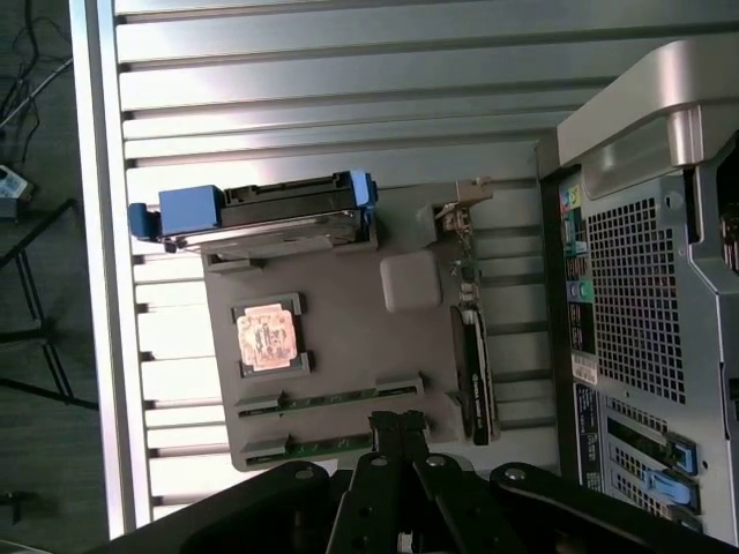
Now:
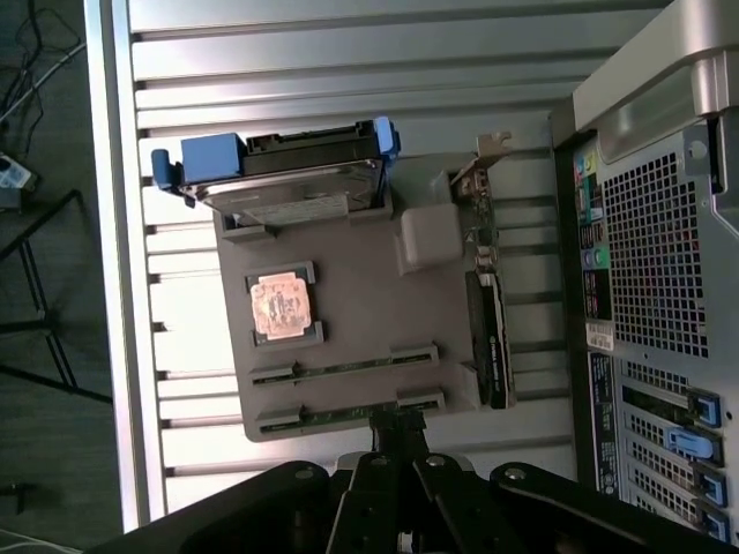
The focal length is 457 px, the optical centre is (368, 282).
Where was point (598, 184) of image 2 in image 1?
[583, 218]
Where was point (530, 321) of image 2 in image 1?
[516, 351]
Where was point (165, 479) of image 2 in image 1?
[153, 507]
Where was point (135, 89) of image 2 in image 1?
[123, 119]
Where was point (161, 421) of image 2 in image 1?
[148, 450]
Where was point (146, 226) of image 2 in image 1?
[133, 256]
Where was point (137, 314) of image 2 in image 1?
[125, 345]
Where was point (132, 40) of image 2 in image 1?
[119, 71]
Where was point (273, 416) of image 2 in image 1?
[259, 447]
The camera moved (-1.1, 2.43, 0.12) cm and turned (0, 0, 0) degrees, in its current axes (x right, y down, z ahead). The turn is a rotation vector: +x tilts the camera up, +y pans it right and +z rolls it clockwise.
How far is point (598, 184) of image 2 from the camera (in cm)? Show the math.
Match in image 1: (583, 218)
Lens distortion: small
Corrected for the turn = (583, 218) rotated by (0, 0, 0) degrees = (583, 218)
Shift in y = 218 - 184 = 34 px
Pixels from centre = 218 - 282 = -64 px
Depth = (focal length * move down - pixels from centre * move ahead) / shift = (457 * 2.43 - (-64) * 0.12) / 34 = (1110.51 - (-7.68)) / 34 = 1118.19 / 34 = 32.9 cm
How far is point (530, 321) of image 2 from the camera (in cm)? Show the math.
Match in image 1: (516, 351)
Lens distortion: small
Corrected for the turn = (516, 351) rotated by (0, 0, 0) degrees = (516, 351)
Shift in y = 351 - 321 = 30 px
Pixels from centre = 351 - 282 = 69 px
Depth = (focal length * move down - pixels from centre * move ahead) / shift = (457 * 2.43 - 69 * 0.12) / 30 = (1110.51 - 8.28) / 30 = 1102.23 / 30 = 36.7 cm
